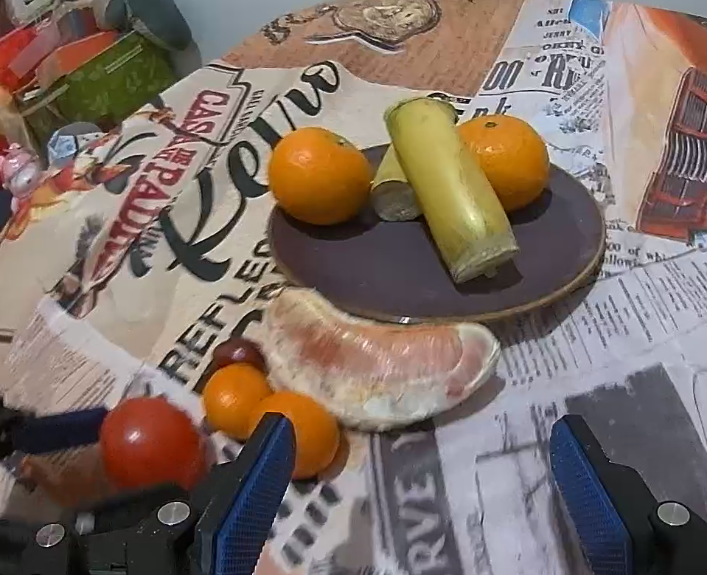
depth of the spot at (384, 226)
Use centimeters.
27.2 centimeters.
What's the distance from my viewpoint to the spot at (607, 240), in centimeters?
22.7 centimeters.
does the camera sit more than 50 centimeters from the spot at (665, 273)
No.
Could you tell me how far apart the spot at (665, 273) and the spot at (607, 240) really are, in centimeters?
3.9 centimeters.
